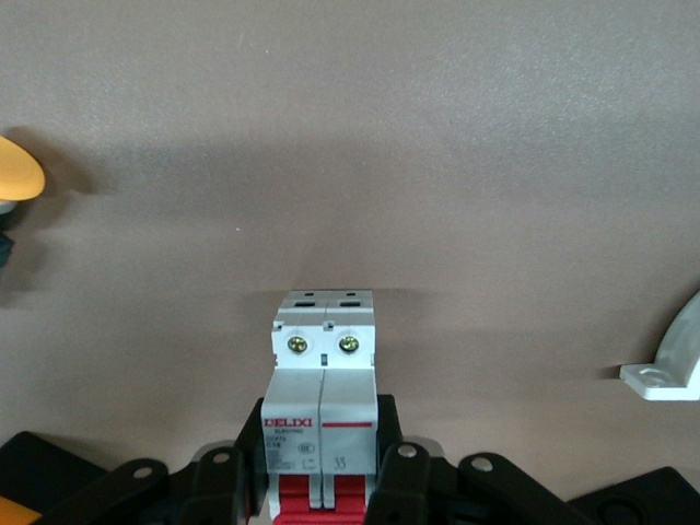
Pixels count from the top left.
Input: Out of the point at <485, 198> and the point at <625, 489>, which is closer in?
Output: the point at <485, 198>
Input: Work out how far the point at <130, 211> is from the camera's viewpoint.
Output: 179 millimeters
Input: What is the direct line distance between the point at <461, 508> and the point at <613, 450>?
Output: 144 millimeters
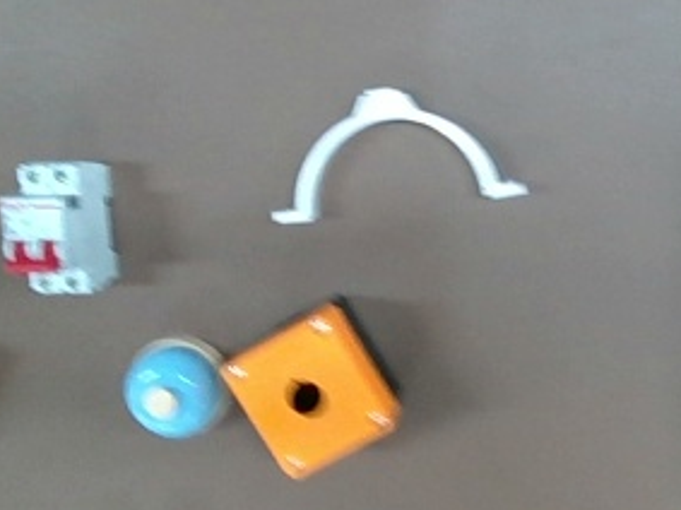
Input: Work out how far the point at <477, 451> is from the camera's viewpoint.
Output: 608 millimeters
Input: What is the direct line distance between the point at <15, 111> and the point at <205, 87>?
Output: 126 millimeters
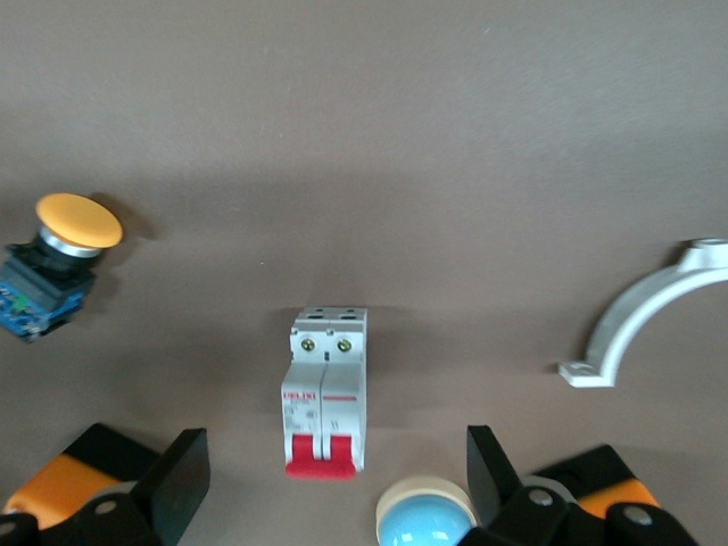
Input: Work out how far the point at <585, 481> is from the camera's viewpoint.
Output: 254 millimeters
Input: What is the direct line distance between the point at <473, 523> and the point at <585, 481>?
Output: 70 millimeters
